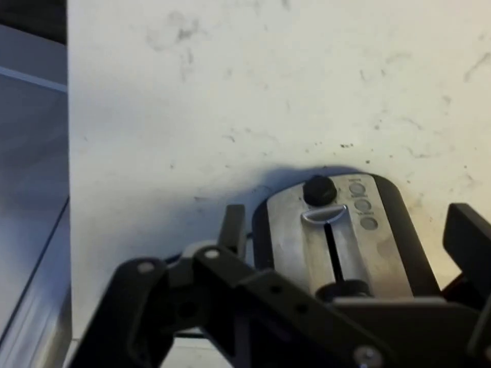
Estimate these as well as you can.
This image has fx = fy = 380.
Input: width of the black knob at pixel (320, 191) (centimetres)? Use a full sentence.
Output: Measured across, the black knob at pixel (320, 191) comes to 2.8 centimetres.
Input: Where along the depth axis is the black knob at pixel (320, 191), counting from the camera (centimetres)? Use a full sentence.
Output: From the lens, the black knob at pixel (320, 191) is about 32.9 centimetres away.
